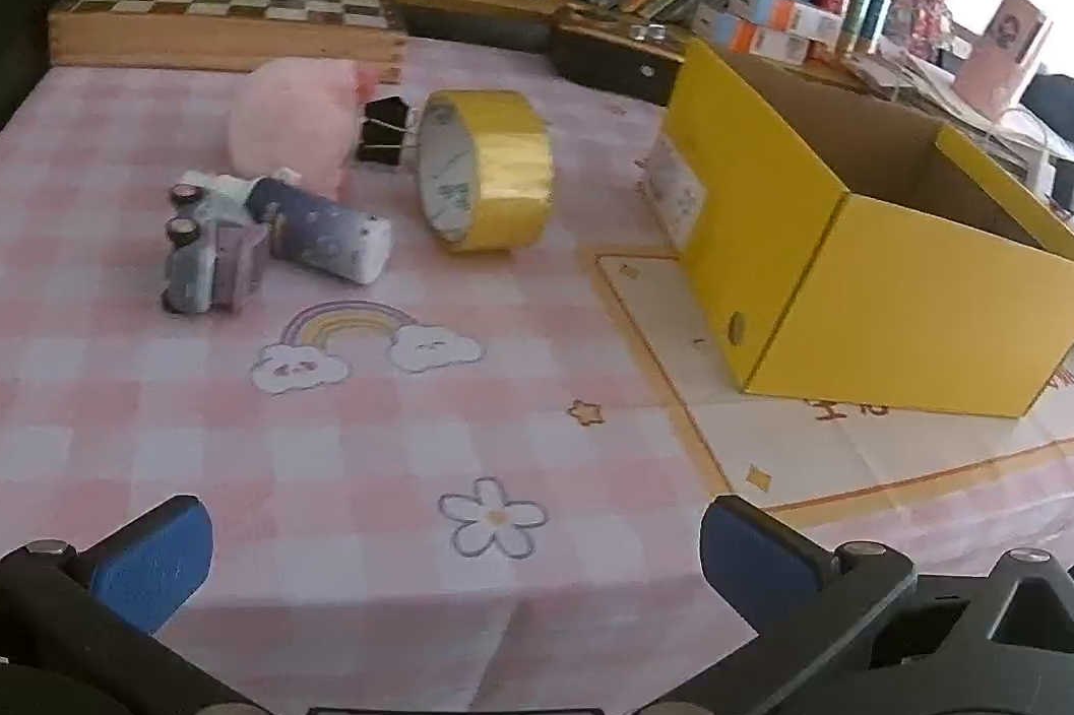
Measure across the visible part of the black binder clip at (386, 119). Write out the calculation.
Real span ≈ 4.4 cm
Opposite edges: (377, 164), (391, 95)
Apparent span = √((391 - 377)² + (164 - 95)²) = 70 px
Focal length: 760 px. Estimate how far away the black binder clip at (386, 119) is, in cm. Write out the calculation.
Distance from the camera = focal length × real span / apparent span = 760 × 4.4 / 70 = 47.8 cm
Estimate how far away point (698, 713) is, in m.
0.06
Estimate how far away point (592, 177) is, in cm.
52.5
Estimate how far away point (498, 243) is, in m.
0.39
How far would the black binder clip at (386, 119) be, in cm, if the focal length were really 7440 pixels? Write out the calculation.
Distance from the camera = focal length × real span / apparent span = 7440 × 4.4 / 70 = 467.7 cm
